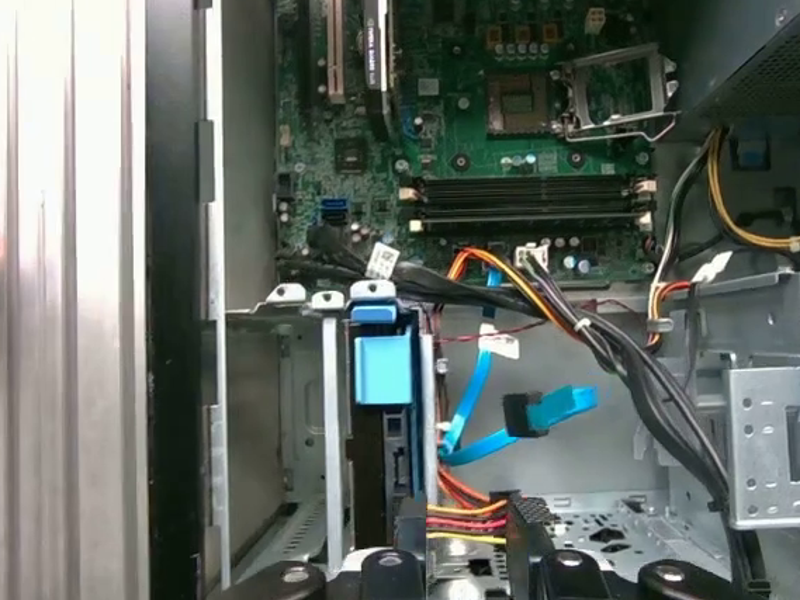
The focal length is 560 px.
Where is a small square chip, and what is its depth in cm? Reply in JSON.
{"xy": [350, 151], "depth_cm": 36.3}
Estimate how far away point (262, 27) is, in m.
0.35
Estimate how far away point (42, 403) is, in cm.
37.6
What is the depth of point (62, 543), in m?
0.37
